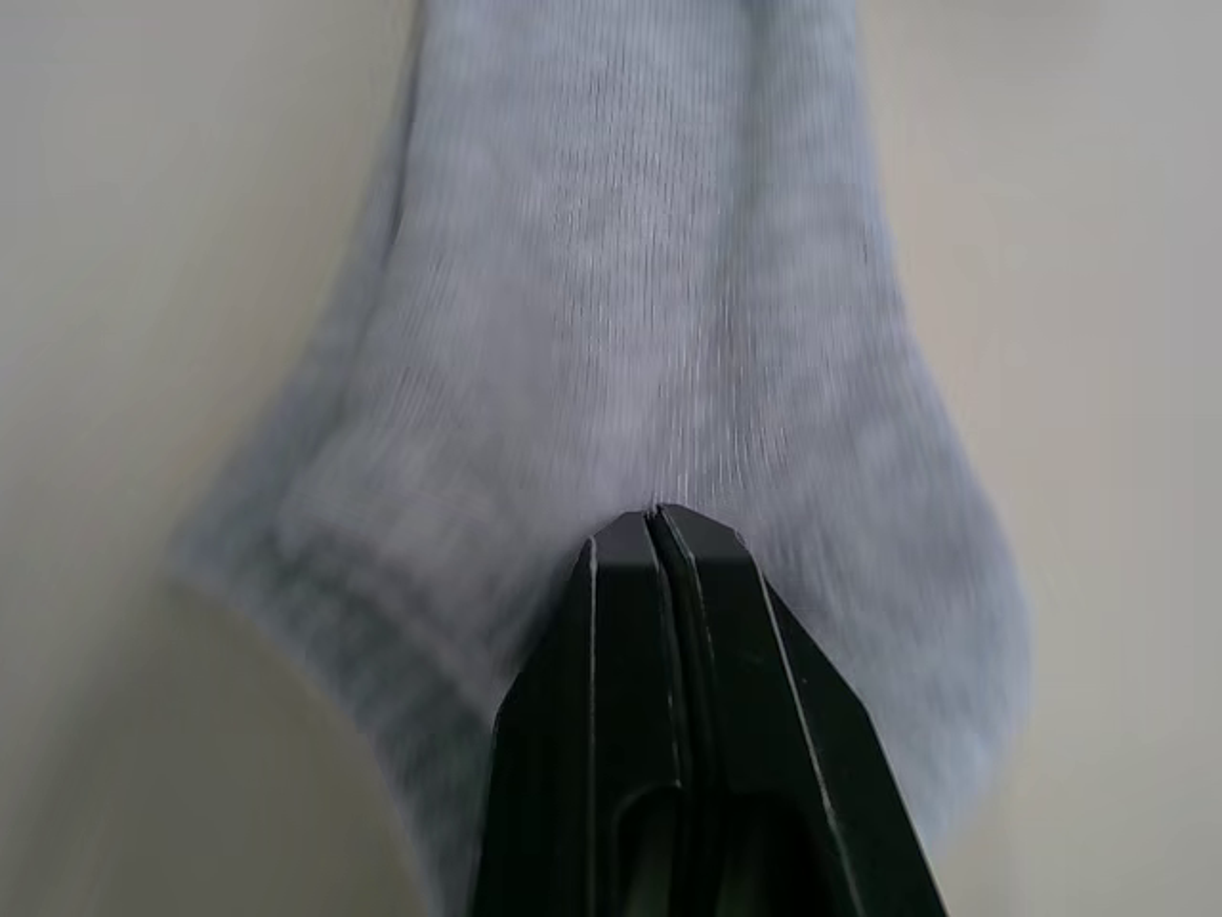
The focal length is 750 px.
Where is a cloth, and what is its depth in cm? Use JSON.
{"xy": [617, 297], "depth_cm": 10.6}
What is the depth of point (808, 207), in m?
0.109
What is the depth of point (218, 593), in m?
0.082
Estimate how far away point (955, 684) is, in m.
0.082
